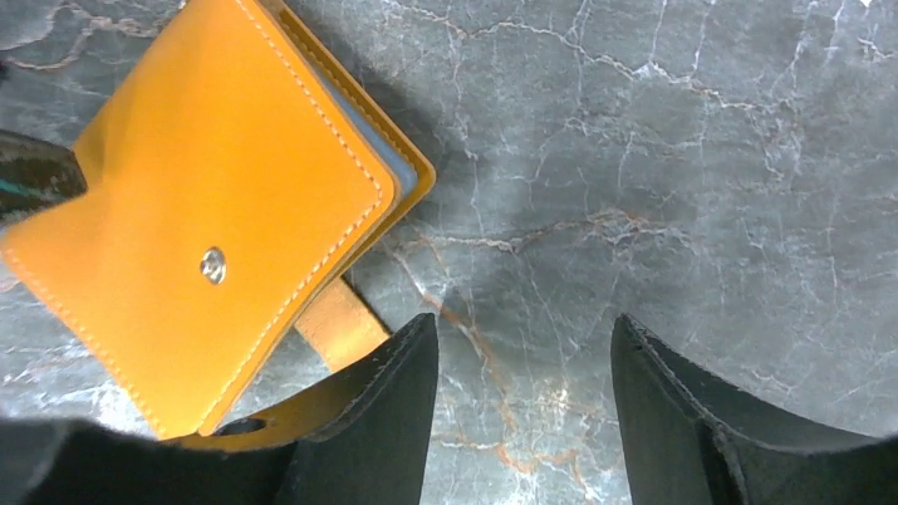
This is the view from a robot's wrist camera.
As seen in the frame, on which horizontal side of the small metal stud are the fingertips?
right

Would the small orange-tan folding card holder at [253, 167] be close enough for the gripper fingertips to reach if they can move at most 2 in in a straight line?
no

